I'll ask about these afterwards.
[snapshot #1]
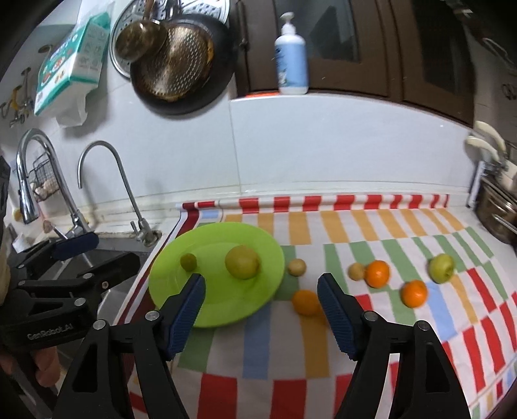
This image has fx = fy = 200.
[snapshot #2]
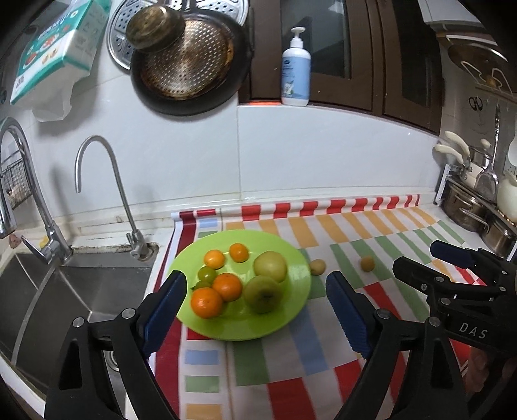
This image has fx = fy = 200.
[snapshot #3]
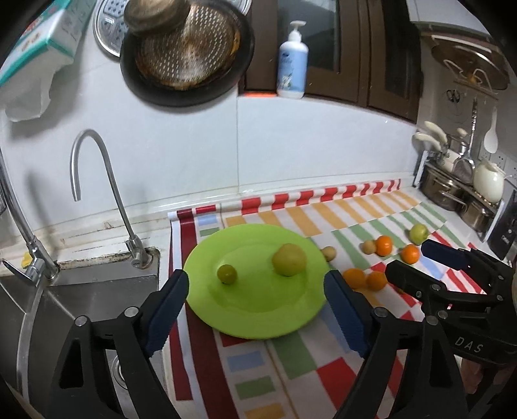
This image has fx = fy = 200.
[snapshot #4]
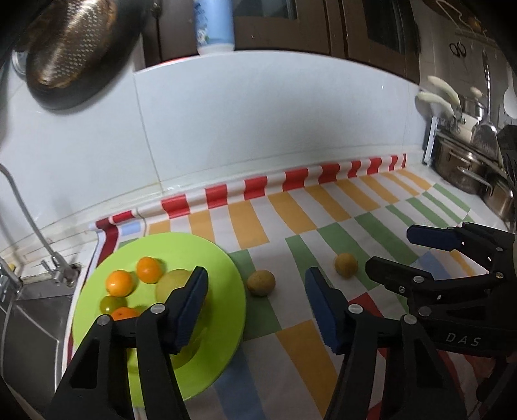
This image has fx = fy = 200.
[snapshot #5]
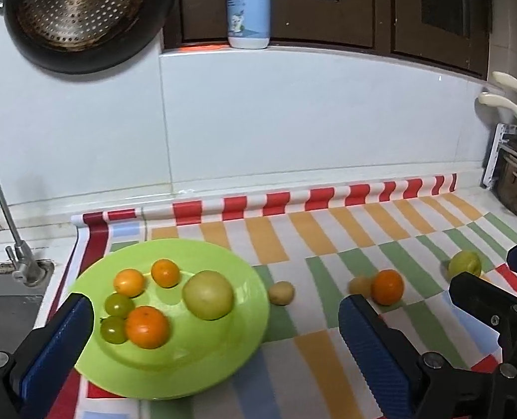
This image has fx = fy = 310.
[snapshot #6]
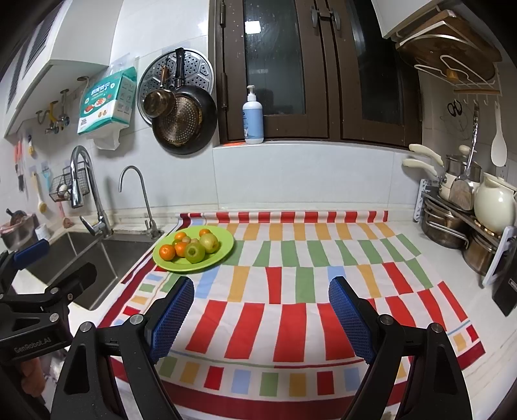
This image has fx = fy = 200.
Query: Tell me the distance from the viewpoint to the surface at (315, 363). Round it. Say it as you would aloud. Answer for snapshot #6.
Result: Twenty-two centimetres.
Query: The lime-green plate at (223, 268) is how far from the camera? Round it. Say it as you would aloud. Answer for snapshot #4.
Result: Twenty-one centimetres.
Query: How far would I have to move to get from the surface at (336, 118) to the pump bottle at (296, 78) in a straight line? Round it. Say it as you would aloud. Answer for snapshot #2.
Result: Twelve centimetres.
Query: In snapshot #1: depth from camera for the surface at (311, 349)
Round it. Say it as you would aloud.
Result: Nineteen centimetres.
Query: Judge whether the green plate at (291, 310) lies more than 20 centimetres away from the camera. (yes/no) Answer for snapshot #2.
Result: Yes.
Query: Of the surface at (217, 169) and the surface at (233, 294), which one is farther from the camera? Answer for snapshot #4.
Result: The surface at (217, 169).
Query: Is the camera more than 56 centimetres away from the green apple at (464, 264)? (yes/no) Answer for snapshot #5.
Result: No.
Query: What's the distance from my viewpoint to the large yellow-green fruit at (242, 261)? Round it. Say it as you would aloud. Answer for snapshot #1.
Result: Twenty-seven centimetres.
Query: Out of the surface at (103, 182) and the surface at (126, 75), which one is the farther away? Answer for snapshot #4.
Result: The surface at (103, 182).
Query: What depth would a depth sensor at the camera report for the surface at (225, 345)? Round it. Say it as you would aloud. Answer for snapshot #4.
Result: Fourteen centimetres.
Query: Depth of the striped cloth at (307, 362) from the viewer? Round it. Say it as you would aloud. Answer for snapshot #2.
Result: Nineteen centimetres.
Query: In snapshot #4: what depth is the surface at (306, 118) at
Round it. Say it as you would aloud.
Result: Thirty-one centimetres.
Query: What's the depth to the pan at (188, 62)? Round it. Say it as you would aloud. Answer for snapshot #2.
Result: Twenty-four centimetres.
